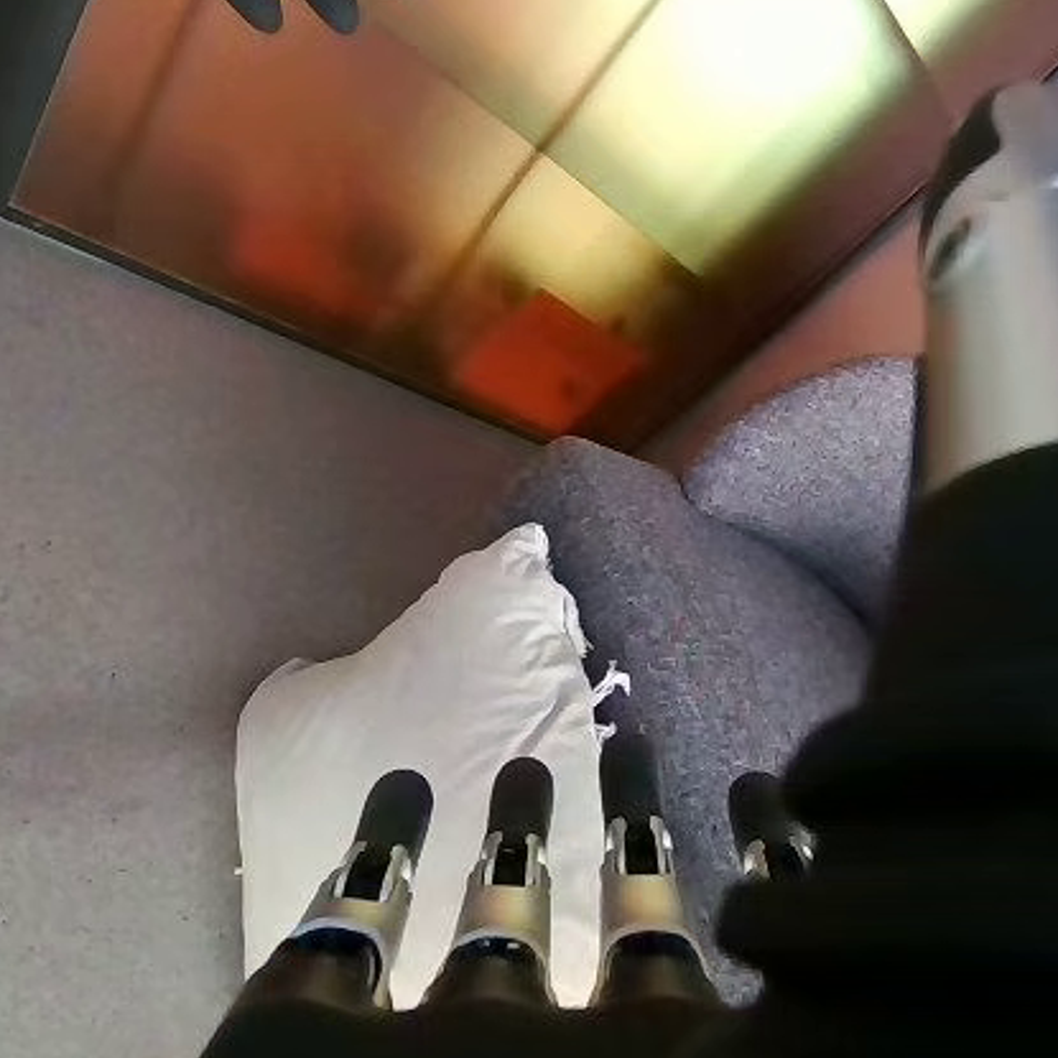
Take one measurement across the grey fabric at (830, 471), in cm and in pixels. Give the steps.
True size ≈ 26.1 cm
Edge pixels: (778, 549), (908, 357)
Size in the image = √((908 − 778)² + (549 − 357)²) = 232 px
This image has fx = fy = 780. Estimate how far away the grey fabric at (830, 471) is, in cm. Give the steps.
Depth = focal length × true size ÷ size in the image = 780 × 26.1 ÷ 232 = 87.8 cm
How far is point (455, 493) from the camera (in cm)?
124.5
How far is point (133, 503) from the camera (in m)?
0.83
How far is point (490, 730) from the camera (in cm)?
59.0
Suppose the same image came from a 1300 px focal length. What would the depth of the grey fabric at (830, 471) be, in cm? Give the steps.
Depth = focal length × true size ÷ size in the image = 1300 × 26.1 ÷ 232 = 146.2 cm
